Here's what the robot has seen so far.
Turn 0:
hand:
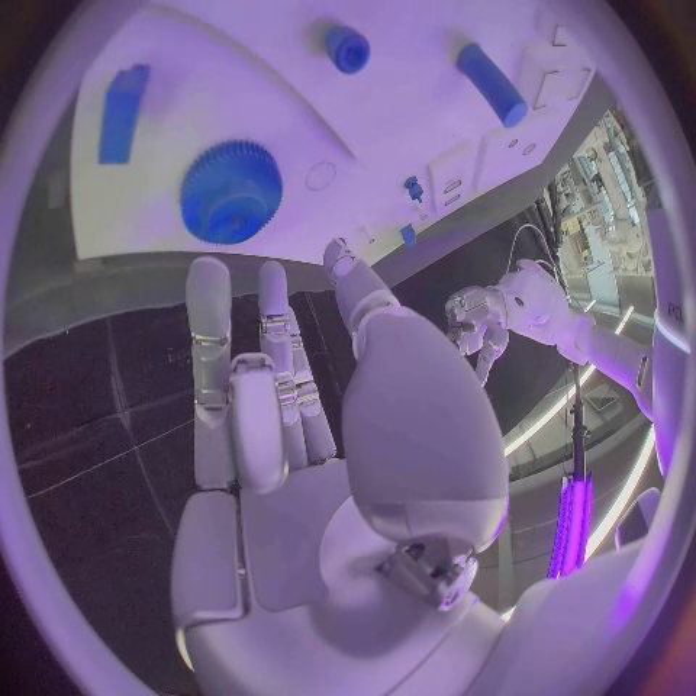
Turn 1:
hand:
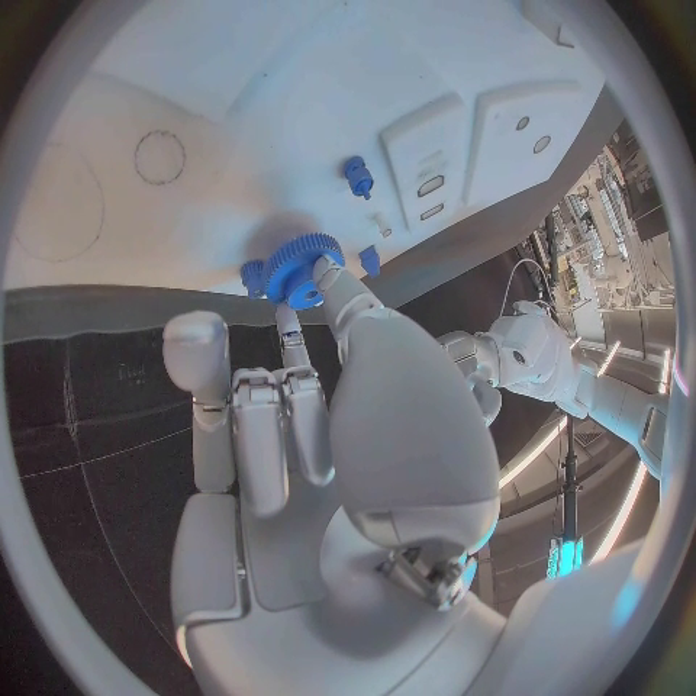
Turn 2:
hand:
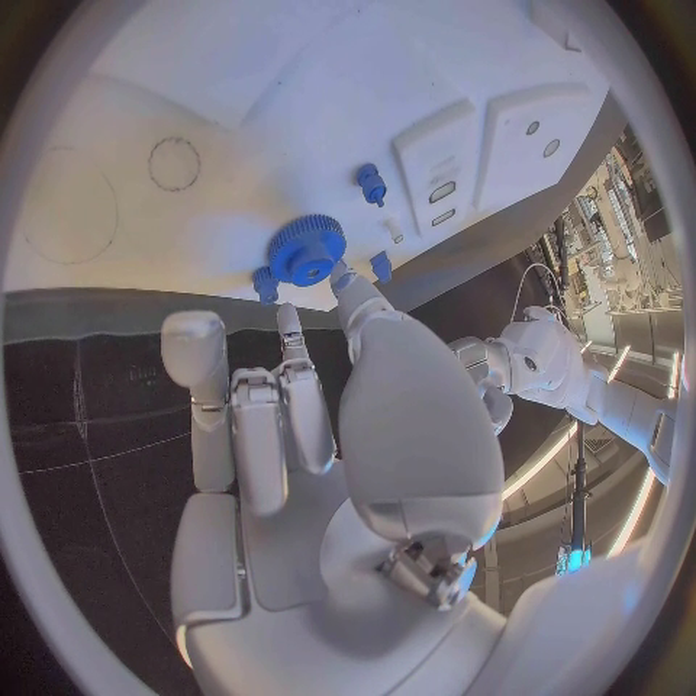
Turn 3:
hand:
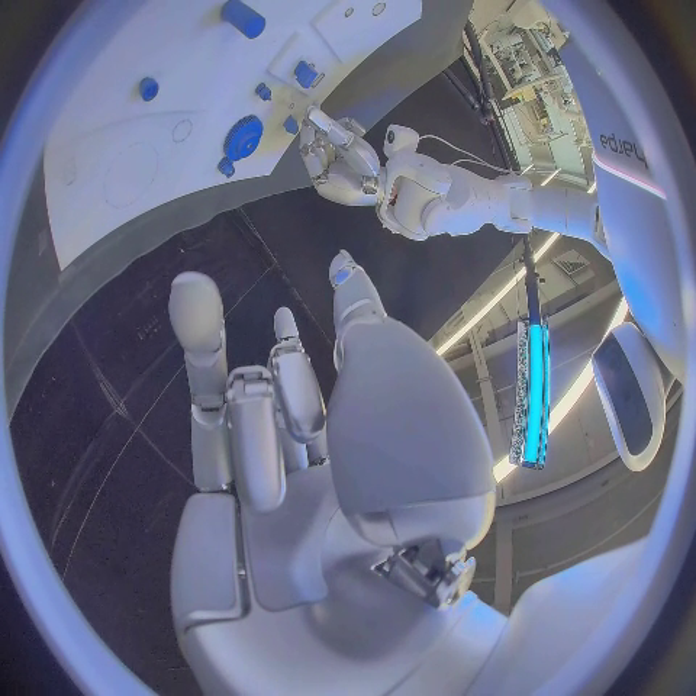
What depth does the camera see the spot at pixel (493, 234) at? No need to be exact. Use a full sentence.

The z-distance from the camera to the spot at pixel (493, 234) is 1087 mm.

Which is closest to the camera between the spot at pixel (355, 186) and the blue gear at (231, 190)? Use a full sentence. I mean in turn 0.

Between the spot at pixel (355, 186) and the blue gear at (231, 190), the lens is nearest to the blue gear at (231, 190).

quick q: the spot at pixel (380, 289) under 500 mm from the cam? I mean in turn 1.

Yes.

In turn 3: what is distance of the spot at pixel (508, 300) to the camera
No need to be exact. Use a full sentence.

The spot at pixel (508, 300) has a depth from the camera of 2509 mm.

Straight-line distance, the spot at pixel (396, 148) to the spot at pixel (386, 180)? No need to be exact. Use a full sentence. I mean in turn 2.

The vector from the spot at pixel (396, 148) to the spot at pixel (386, 180) has a length of 24 mm.

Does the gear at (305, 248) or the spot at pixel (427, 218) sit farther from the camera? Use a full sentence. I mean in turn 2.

When the gear at (305, 248) and the spot at pixel (427, 218) are compared by camera distance, the farther is the spot at pixel (427, 218).

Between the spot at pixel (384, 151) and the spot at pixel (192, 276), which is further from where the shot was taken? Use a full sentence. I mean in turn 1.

Of the spot at pixel (192, 276) and the spot at pixel (384, 151), the more distant from the viewpoint is the spot at pixel (192, 276).

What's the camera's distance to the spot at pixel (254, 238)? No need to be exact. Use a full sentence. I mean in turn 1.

The depth at the spot at pixel (254, 238) is 121 mm.

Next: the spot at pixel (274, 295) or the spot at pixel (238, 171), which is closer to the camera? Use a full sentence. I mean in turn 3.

Of the spot at pixel (274, 295) and the spot at pixel (238, 171), the lower depth value goes to the spot at pixel (238, 171).

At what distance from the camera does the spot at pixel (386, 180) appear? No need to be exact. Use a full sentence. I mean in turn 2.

The image puts the spot at pixel (386, 180) at a depth of 109 mm.

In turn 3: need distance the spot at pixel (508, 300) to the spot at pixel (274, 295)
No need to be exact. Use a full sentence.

The segment joining the spot at pixel (508, 300) and the spot at pixel (274, 295) has a length of 3493 mm.

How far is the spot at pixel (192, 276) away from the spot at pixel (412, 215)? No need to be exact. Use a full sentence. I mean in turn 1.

The straight-line distance between the spot at pixel (192, 276) and the spot at pixel (412, 215) is 188 mm.

